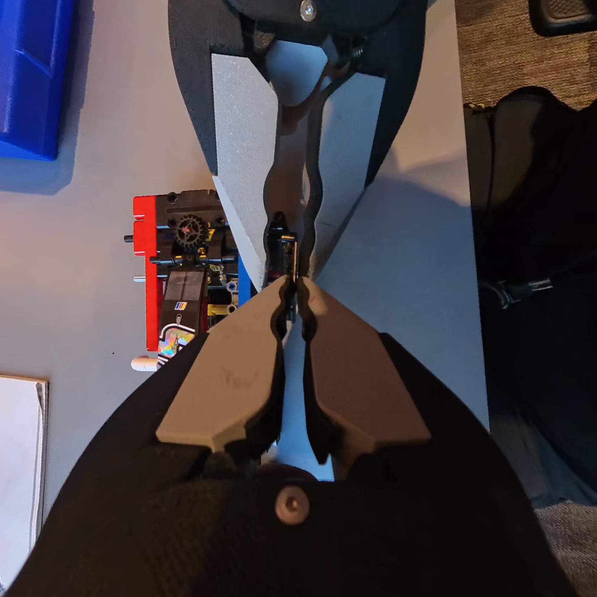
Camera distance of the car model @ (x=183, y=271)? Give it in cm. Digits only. 17.0
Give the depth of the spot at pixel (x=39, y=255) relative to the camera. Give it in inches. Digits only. 10.0
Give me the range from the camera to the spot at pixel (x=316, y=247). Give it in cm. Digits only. 14.1
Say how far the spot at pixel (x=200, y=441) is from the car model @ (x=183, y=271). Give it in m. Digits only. 0.127
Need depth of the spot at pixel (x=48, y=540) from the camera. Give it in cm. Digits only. 4.7
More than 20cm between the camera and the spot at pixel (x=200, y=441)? no
